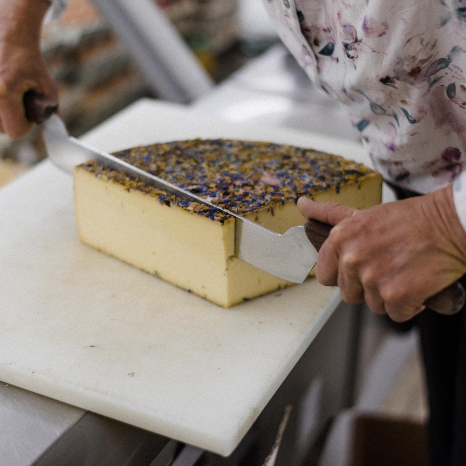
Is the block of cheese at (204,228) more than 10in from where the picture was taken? yes
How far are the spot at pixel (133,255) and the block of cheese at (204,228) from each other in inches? Roughly 3in in a straight line.
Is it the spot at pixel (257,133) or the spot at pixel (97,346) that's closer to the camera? The closer one is the spot at pixel (97,346).
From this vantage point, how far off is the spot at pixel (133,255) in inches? It's about 21in away.
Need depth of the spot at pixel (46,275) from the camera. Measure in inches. I'd estimate 21in.
